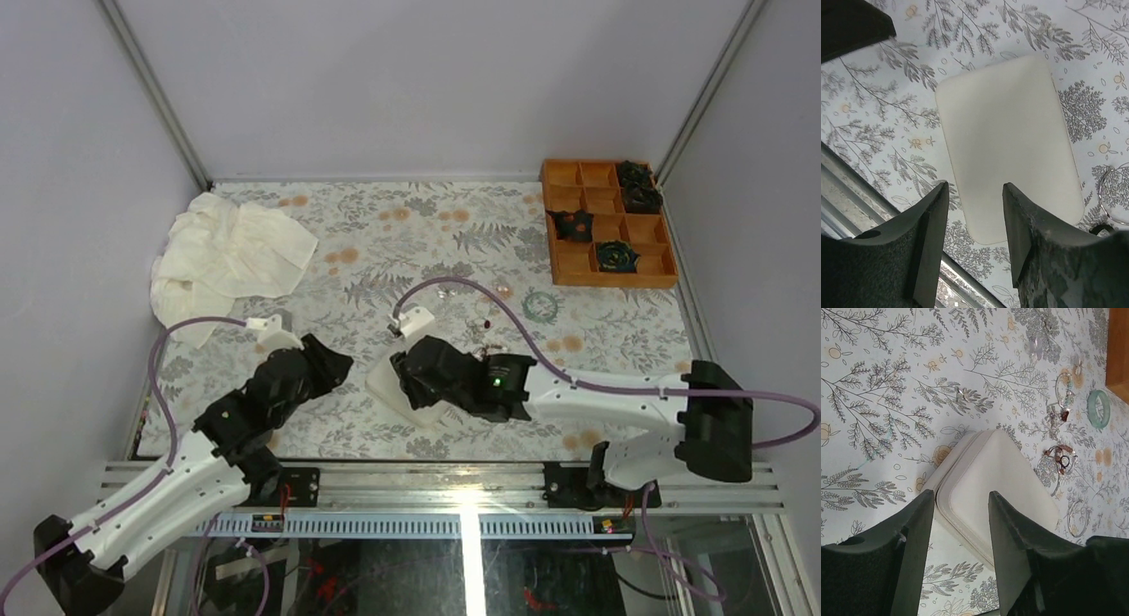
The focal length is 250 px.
Between the surface at <892, 568> and the surface at <1005, 469>, the one that comes first in depth is the surface at <892, 568>.
The range from the camera to the surface at <848, 345> is 21.1cm.
The segment joining the surface at <1005, 469> and the surface at <1009, 389> has a length of 13.5cm.
Given the surface at <1102, 524> and the surface at <1009, 389>, the farther one from the lens is the surface at <1102, 524>.
